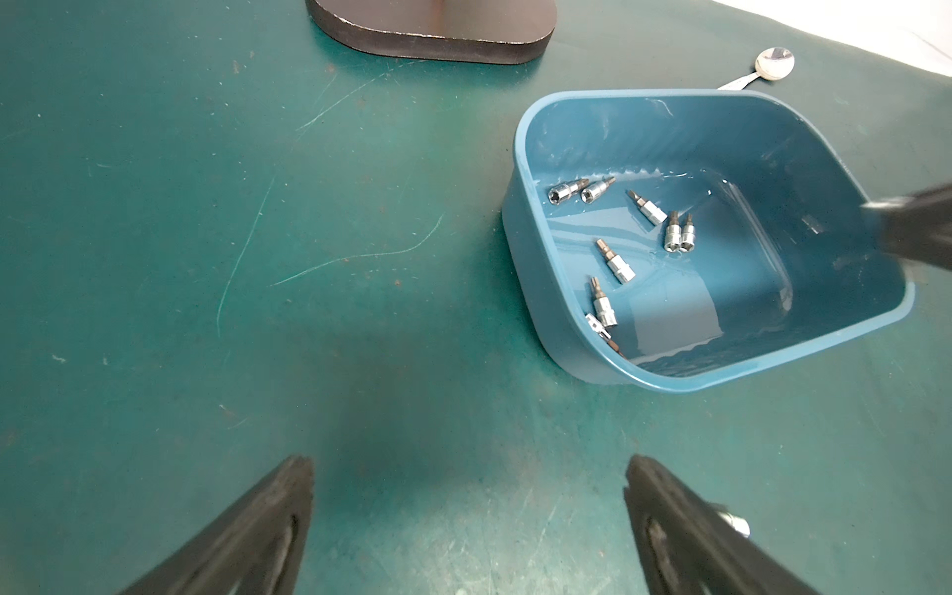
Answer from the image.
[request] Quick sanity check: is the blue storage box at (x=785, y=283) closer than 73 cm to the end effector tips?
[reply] yes
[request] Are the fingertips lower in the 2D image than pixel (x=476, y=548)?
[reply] no
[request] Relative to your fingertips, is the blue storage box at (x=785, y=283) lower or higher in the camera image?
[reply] higher
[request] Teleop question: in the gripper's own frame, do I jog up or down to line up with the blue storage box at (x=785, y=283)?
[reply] down
